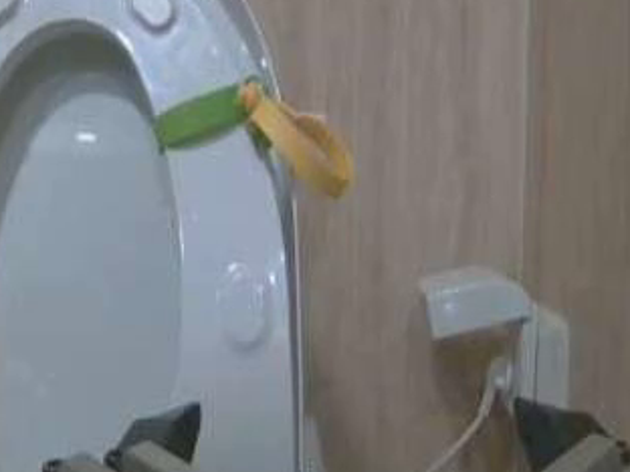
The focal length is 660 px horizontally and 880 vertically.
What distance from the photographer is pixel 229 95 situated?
50.8cm

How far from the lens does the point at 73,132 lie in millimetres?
556

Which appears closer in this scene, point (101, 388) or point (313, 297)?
point (101, 388)

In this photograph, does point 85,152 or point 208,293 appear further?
point 85,152

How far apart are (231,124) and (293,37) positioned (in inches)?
12.84

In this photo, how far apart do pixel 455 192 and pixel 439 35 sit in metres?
0.151

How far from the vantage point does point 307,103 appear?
80.6 cm

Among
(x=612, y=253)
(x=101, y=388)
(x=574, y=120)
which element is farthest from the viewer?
(x=574, y=120)

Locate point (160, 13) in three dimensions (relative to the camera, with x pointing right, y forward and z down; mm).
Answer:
(-127, 537, -139)

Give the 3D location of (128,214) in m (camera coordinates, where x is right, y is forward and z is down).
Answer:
(-0.157, 0.550, -0.014)

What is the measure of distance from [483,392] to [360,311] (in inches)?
6.72

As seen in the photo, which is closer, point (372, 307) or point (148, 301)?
point (148, 301)

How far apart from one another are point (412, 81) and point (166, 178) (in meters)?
0.375

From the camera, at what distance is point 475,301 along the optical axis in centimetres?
67.7

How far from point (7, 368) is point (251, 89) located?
264 millimetres

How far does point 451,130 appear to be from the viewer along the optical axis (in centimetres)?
80.9

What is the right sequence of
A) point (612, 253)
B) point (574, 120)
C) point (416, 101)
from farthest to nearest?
point (416, 101) → point (574, 120) → point (612, 253)

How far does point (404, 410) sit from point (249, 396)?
0.374 meters

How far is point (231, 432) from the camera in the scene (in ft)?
1.529

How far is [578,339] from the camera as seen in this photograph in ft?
2.315

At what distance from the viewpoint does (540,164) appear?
805mm

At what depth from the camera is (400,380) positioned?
0.800 metres

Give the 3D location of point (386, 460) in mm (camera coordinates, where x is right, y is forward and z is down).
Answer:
(89, 797, 207)
